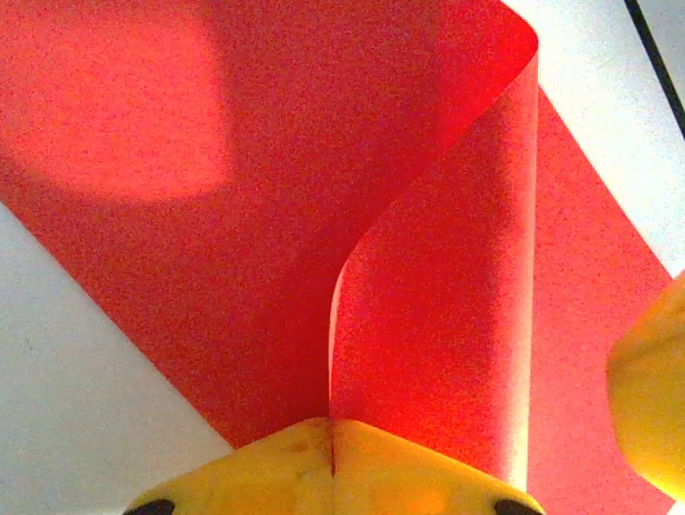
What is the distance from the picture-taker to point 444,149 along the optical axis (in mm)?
105

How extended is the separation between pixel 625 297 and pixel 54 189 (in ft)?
0.40

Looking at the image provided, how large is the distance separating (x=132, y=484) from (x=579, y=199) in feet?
0.36

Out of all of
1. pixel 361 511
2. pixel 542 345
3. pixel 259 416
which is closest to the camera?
pixel 361 511

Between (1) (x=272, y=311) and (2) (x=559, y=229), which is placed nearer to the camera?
(1) (x=272, y=311)

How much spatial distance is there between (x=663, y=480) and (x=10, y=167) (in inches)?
4.13

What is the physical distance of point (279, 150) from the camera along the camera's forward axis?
93 millimetres

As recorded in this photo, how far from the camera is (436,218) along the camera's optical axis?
0.10m

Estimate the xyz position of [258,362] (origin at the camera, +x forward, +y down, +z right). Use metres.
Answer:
(0.091, 0.019, -0.015)

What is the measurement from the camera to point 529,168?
112 mm

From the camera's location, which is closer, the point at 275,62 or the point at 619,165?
the point at 275,62

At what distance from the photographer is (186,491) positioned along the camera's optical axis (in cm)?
6.6

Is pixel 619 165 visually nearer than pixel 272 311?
No

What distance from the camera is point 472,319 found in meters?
0.10

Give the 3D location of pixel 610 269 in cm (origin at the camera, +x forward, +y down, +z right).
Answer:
(12.1, 0.3, 6.2)

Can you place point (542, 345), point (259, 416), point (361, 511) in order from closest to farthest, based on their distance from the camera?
1. point (361, 511)
2. point (259, 416)
3. point (542, 345)

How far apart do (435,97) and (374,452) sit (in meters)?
0.07

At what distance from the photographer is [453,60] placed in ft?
0.35

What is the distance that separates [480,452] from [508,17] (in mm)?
93

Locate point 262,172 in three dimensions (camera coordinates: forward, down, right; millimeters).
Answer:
(92, -15, -15)

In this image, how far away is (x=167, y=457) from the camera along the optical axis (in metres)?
0.09

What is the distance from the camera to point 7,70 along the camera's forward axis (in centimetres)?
7.8

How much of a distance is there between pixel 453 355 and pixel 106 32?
3.41 inches
